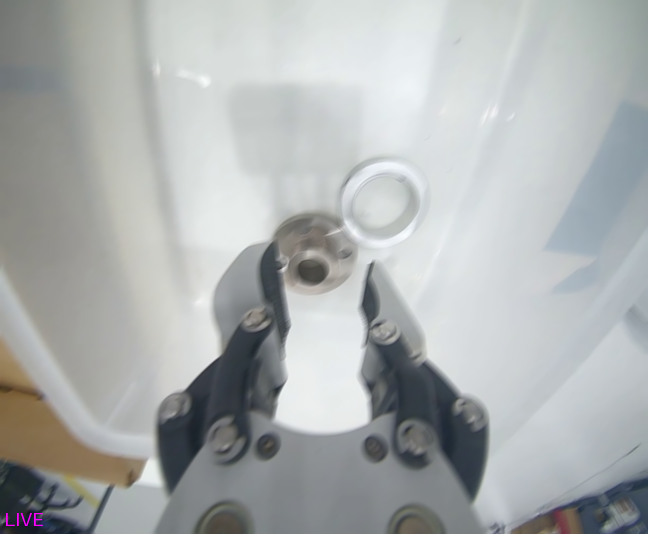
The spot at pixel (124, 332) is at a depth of 175 mm.
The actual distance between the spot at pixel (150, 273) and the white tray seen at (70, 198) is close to 63 mm.
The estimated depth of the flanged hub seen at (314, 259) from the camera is 147 mm.
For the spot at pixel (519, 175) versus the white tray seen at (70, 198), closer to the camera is the white tray seen at (70, 198).
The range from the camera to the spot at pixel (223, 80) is 118 mm.
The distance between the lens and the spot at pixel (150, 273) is 171 mm.
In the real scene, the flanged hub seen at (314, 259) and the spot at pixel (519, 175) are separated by 128 mm, point to point.
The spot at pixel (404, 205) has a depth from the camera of 150 mm.
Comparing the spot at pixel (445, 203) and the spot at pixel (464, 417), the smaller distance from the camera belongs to the spot at pixel (464, 417).
